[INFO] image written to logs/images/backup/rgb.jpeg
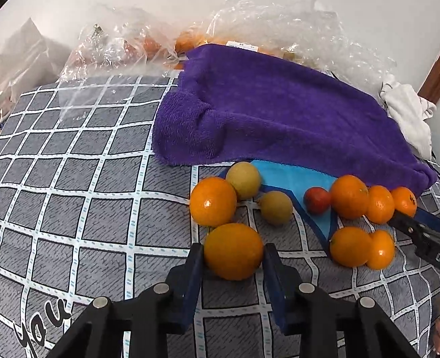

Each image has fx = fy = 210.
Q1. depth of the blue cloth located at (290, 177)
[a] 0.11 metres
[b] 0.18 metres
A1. b

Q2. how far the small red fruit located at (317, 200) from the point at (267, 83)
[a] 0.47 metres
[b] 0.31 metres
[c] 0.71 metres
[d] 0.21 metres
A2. d

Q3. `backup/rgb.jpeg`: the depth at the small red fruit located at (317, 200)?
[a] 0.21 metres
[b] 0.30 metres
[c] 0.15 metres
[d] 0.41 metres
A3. c

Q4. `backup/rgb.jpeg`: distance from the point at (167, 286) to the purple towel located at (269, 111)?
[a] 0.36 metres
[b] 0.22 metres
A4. b

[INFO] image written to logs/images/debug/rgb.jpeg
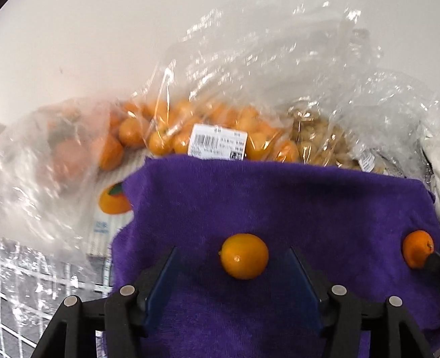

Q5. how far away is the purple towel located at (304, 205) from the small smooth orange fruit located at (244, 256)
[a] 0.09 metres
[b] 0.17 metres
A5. a

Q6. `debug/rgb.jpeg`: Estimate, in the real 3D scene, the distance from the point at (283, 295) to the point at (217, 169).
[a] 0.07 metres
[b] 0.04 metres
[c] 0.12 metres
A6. c

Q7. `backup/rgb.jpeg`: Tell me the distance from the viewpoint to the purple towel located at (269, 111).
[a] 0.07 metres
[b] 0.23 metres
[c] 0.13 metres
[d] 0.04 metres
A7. b

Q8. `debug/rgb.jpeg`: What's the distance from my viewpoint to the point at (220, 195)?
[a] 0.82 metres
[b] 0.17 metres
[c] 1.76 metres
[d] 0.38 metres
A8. b

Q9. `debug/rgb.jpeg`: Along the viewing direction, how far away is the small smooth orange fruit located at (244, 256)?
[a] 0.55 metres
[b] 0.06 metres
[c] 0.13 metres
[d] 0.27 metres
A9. c

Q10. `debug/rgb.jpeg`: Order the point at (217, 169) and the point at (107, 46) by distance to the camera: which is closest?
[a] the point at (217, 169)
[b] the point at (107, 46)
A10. a

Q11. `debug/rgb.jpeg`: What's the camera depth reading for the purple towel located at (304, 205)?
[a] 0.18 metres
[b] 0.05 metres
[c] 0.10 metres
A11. a

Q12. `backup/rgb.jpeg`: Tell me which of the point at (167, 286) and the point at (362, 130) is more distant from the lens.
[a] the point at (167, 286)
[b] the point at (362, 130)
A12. b

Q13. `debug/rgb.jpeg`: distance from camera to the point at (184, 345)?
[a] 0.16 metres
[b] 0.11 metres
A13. b

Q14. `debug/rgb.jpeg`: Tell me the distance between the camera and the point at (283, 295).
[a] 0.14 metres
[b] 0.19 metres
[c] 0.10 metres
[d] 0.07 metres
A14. a

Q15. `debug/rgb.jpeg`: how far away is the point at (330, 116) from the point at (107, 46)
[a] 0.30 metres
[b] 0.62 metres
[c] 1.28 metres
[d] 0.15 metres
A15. a

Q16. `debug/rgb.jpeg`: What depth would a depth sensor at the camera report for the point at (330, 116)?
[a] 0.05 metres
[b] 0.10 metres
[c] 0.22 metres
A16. c

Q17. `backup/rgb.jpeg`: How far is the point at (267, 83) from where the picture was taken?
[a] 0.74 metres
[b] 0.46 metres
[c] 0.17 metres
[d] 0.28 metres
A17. d

